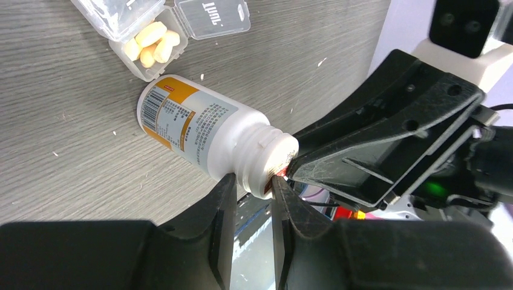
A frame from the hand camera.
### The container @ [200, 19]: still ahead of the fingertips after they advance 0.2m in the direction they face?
no

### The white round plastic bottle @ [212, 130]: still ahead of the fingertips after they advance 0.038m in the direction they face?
no

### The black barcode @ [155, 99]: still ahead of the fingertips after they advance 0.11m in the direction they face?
no

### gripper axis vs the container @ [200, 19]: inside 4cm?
no

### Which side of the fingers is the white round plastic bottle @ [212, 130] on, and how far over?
The left/right gap between the gripper fingers and the white round plastic bottle @ [212, 130] measures 0.8in to the left.

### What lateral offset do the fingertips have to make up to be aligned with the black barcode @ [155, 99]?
The TCP must translate sideways to align with the black barcode @ [155, 99], by 2.4in to the left.

